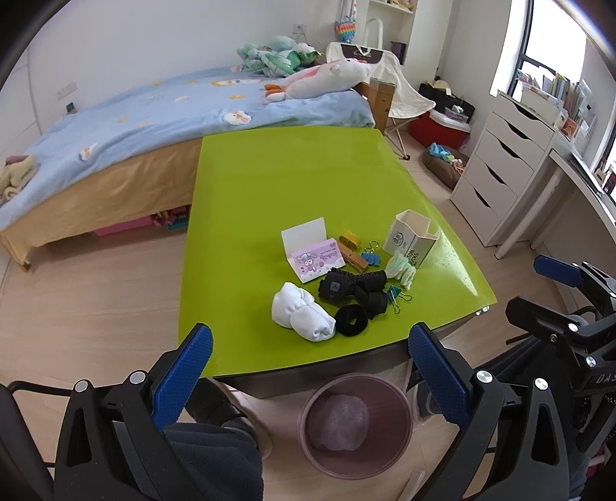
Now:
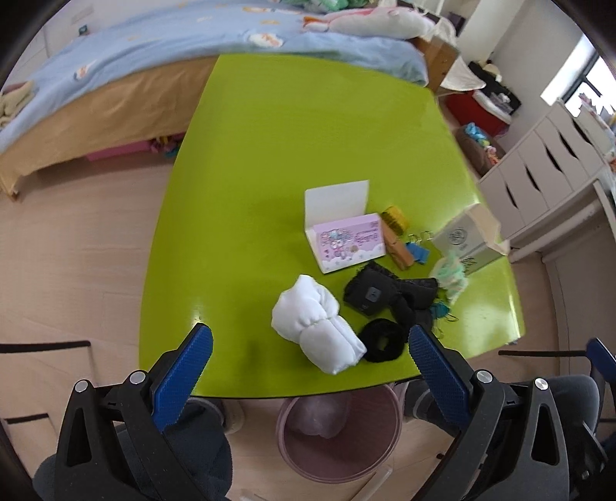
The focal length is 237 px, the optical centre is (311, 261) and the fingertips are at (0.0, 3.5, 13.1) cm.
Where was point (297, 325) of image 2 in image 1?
[287, 311]
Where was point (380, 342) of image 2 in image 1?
[350, 320]
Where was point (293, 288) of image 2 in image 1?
[281, 290]
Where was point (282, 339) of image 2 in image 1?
[282, 328]
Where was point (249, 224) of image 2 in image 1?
[249, 261]
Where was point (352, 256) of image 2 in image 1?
[320, 269]
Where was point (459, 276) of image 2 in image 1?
[405, 266]
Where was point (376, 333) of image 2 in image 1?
[344, 313]
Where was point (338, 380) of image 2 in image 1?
[324, 352]
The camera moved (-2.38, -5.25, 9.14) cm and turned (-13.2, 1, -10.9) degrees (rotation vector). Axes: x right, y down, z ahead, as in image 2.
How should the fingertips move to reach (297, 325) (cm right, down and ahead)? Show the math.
In image 1: (287, 311)
Lens distortion: small
Corrected for the turn = (287, 311) rotated by (13.2, -1, 10.9) degrees = (280, 250)
Disparity in y = 250 - 325 = -75 px
Pixels from centre = 250 - 261 = -11 px
Depth = (focal length * move down - pixels from centre * move ahead) / disparity = (237 * (-5.25) - (-11) * 9.14) / (-75) = (-1244.25 - (-100.54)) / (-75) = -1143.71 / (-75) = 15.2 cm
Right of the camera = (x - centre x) * depth / focal length = (297 - 311) * 15.2 / 237 = -0.9 cm
Down from the camera = (y - centre y) * depth / focal length = (325 - 261) * 15.2 / 237 = 4.1 cm
Offset = (right, down, depth) - fingertips = (-0.9, 4.1, 15.2) - (0.0, 3.5, 13.1) = (-0.9, 0.6, 2.1) cm
Would the fingertips close on that exact spot? no
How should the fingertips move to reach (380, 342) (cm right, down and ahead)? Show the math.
In image 1: (350, 320)
Lens distortion: small
Corrected for the turn = (350, 320) rotated by (13.2, -1, 10.9) degrees = (338, 270)
Disparity in y = 270 - 342 = -72 px
Pixels from centre = 270 - 261 = 9 px
Depth = (focal length * move down - pixels from centre * move ahead) / disparity = (237 * (-5.25) - 9 * 9.14) / (-72) = (-1244.25 - 82.26) / (-72) = -1326.51 / (-72) = 18.4 cm
Right of the camera ~ 5.8 cm
Down from the camera ~ 6.7 cm
Offset = (right, down, depth) - fingertips = (5.8, 6.7, 18.4) - (0.0, 3.5, 13.1) = (5.8, 3.2, 5.3) cm
Would the fingertips close on that exact spot? no
